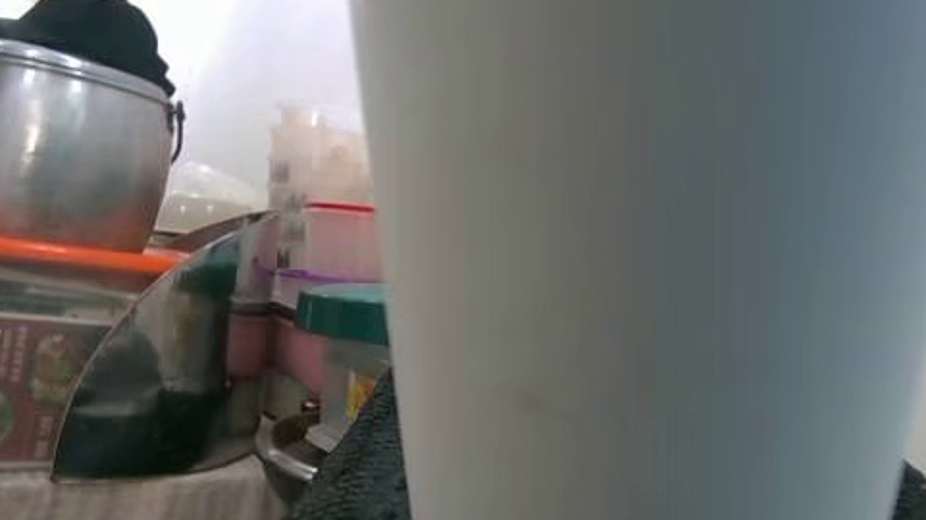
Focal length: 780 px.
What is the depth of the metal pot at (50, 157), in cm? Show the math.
Real span ≈ 23.9 cm
Opposite edges: (40, 239), (64, 54)
Span in pixels = √((64 - 40)² + (239 - 54)²) = 187 px
Depth = focal length × real span / span in pixels = 780 × 23.9 / 187 = 99.7 cm
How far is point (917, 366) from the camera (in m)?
0.060
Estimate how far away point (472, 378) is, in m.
0.060
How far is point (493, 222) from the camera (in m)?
0.055
